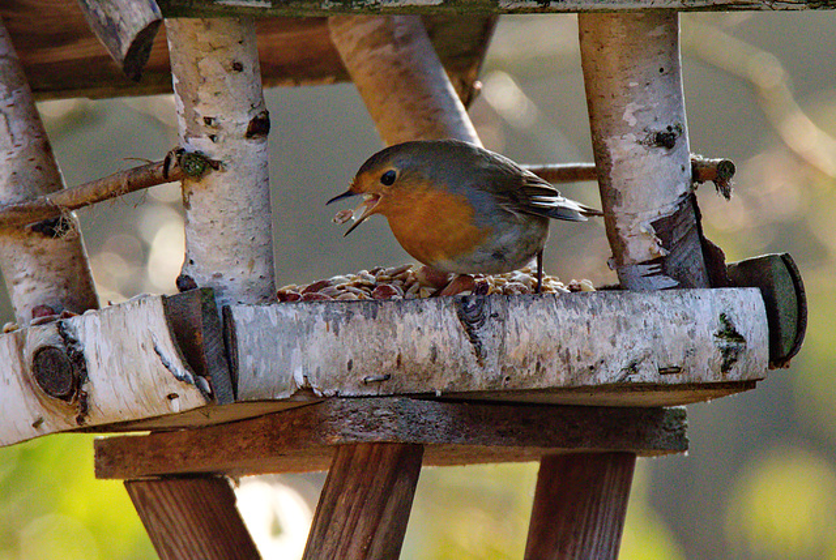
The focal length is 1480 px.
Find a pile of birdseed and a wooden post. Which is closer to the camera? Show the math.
Pile of birdseed: at (419, 283), depth: about 81.7 cm
Wooden post: at (237, 152), depth: about 70.5 cm
Depths: 70.5 < 81.7
Answer: wooden post
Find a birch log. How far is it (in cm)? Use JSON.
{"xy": [510, 347], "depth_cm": 66.3}
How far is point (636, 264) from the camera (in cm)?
76.2
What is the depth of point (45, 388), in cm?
67.9
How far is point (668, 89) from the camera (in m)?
0.756
